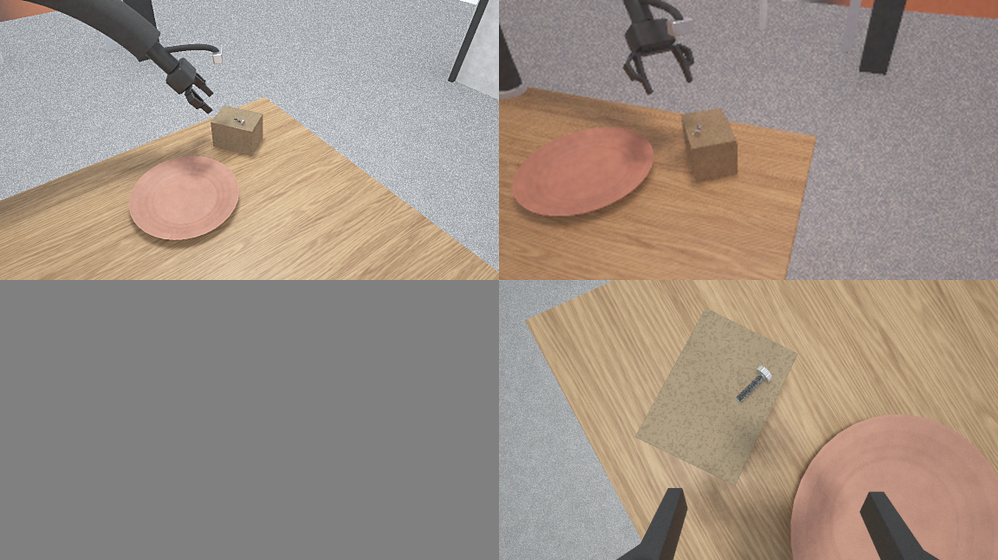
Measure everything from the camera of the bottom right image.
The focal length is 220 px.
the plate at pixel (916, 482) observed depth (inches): 10.5
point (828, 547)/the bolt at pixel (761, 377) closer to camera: bolt at pixel (761, 377)
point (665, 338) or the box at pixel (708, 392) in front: box at pixel (708, 392)
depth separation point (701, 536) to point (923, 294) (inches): 1.9
